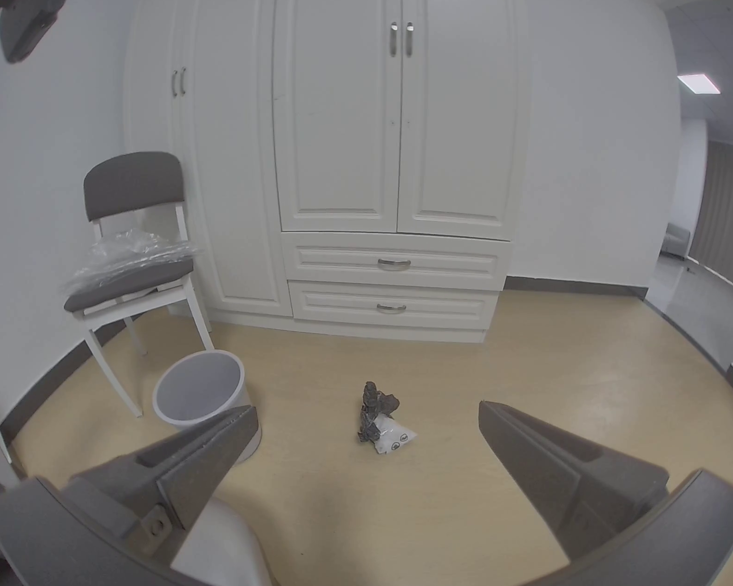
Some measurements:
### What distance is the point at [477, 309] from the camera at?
About 858 mm.

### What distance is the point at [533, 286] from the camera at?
About 1347 mm.

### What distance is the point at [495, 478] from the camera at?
About 470 mm.

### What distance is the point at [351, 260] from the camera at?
About 813 mm.

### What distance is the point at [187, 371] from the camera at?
About 516 mm.

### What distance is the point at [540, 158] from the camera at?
About 1016 mm.

